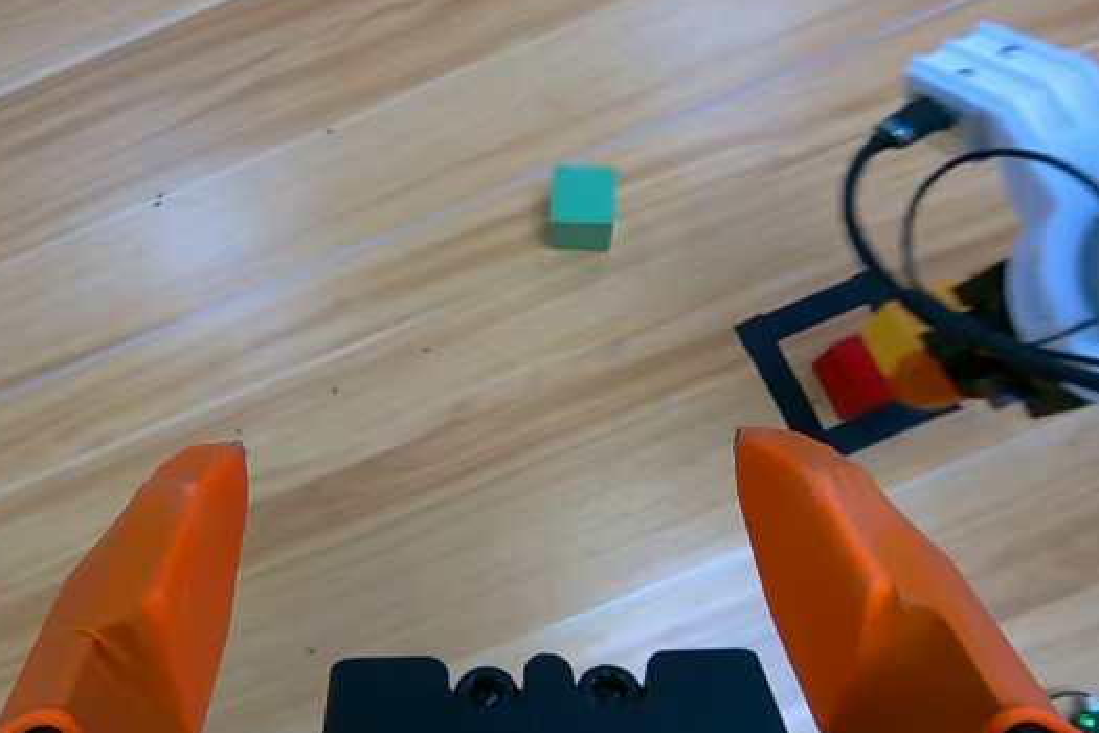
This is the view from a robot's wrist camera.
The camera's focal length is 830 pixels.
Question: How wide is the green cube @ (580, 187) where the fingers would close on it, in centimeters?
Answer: 4.0

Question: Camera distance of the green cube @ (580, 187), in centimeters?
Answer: 52.3

